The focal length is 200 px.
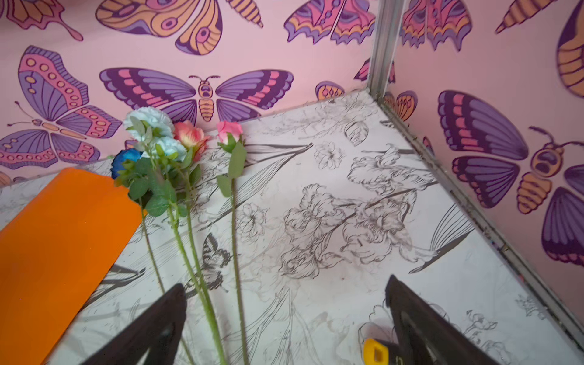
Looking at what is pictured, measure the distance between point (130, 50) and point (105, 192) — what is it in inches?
10.20

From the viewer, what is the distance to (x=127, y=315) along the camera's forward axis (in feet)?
0.883

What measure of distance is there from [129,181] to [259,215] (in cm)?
23.9

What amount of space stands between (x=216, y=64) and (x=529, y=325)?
1.854 ft

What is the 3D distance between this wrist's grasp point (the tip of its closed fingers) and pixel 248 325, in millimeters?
191

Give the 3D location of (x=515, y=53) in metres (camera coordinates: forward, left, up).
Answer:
(0.232, -0.259, 0.131)

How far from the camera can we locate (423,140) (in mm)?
413

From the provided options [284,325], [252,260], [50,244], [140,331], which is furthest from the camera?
[50,244]

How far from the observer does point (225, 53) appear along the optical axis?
409mm

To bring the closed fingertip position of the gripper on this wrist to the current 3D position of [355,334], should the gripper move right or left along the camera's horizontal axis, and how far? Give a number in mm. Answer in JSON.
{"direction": "right", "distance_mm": 75}

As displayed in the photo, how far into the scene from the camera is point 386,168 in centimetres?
34.1

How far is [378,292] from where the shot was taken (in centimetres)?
24.1

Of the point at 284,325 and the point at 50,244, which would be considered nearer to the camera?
the point at 284,325

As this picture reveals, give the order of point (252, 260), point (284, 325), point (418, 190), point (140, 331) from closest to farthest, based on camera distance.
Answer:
1. point (140, 331)
2. point (284, 325)
3. point (252, 260)
4. point (418, 190)

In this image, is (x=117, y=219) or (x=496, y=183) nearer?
(x=496, y=183)

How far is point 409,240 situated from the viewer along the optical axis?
10.61 inches

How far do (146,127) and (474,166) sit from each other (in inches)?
21.33

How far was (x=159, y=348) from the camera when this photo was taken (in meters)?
0.080

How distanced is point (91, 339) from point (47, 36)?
44.7 cm

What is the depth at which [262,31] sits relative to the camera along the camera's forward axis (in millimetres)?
395

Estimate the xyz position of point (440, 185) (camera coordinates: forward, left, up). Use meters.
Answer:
(0.308, -0.231, -0.011)

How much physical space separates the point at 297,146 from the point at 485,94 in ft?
0.921

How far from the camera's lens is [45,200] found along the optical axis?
419 millimetres

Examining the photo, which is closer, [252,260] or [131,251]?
[252,260]

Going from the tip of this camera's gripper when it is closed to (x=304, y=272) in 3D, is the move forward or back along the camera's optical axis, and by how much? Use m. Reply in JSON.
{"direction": "forward", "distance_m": 0.173}

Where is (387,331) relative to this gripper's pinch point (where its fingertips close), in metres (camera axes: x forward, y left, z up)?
(0.125, -0.109, -0.104)

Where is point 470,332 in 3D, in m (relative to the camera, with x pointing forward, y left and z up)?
(0.208, -0.186, -0.147)
